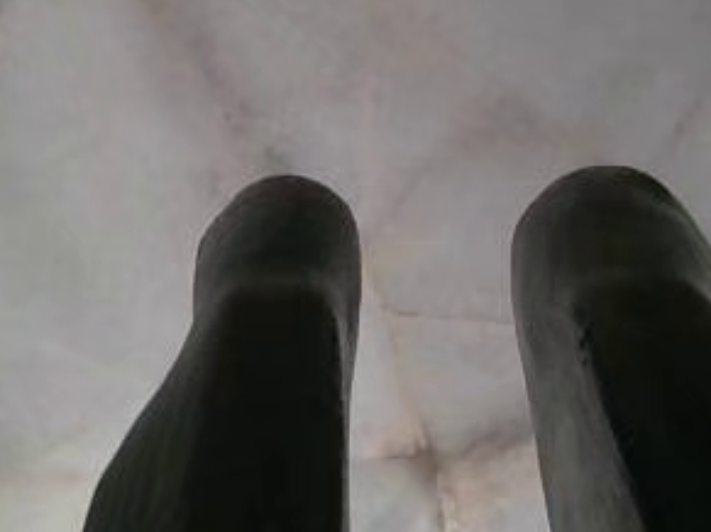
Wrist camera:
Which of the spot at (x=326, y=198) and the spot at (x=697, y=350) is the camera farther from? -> The spot at (x=326, y=198).
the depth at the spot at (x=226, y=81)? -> Roughly 59.0 cm.
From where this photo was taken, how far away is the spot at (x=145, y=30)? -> Roughly 59.5 cm.
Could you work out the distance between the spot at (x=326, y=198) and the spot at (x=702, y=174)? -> Roughly 49.8 cm.
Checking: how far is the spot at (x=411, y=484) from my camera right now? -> Roughly 60.8 cm.
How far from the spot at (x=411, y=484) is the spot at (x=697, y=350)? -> Roughly 55.4 cm.
